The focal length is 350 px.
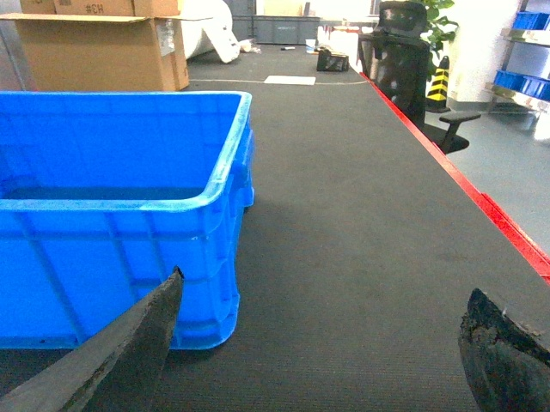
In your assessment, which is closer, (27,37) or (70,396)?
(70,396)

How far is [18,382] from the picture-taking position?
30.2 centimetres

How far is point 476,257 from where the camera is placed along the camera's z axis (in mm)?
467

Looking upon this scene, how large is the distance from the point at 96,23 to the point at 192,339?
1137mm

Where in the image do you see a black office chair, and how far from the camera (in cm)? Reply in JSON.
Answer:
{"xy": [412, 60], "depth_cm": 161.2}

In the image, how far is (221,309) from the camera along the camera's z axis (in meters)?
0.331

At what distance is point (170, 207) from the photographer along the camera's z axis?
0.241 metres

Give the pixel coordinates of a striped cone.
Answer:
(439, 86)

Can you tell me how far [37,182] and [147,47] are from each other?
2.297 feet

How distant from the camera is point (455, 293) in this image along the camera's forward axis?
1.331 feet

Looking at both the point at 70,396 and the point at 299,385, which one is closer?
the point at 70,396

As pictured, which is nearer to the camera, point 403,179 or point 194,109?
point 194,109

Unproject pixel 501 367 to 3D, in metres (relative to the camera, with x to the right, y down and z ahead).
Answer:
(0.052, 0.036, 0.080)

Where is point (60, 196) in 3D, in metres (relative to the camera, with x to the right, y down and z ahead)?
(-0.371, -0.027, 0.573)

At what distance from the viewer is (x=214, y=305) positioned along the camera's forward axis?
1.027ft

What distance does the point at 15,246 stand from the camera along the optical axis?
0.852 feet

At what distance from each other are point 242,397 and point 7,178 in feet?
1.818

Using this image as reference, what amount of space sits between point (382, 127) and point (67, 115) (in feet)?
2.501

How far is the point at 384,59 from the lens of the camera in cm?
173.5
